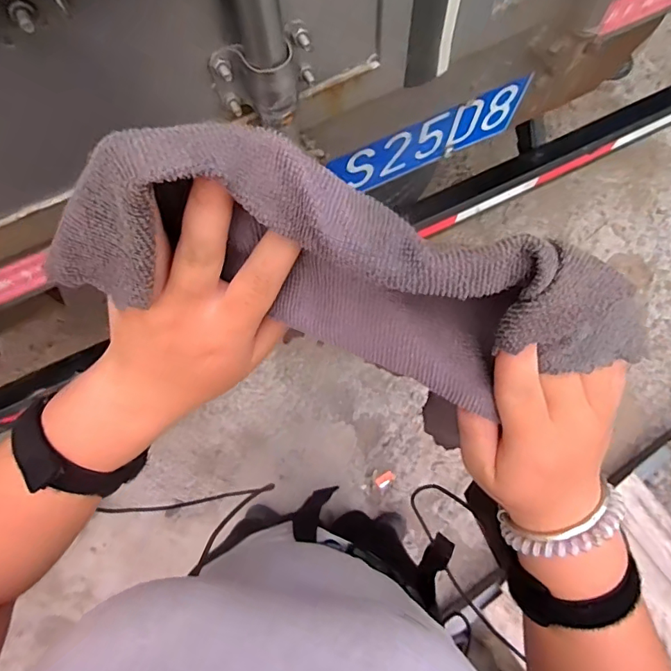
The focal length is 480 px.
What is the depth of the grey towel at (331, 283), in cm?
18.8
